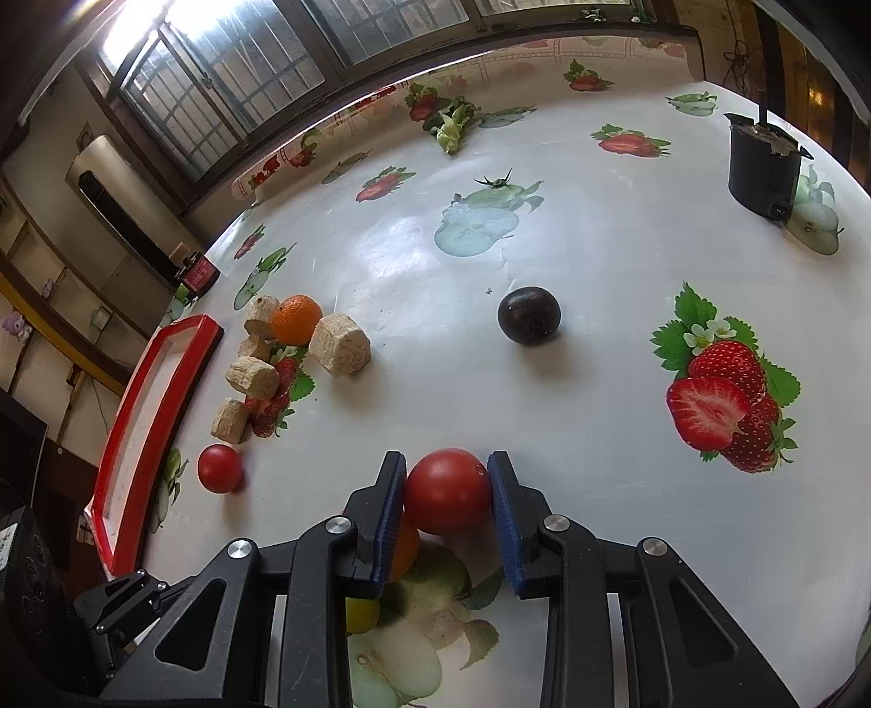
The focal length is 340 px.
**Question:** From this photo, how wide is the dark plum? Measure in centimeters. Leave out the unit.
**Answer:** 2.8

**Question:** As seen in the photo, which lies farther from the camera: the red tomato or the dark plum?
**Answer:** dark plum

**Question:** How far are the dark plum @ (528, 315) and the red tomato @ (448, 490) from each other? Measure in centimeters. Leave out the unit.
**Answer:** 8.1

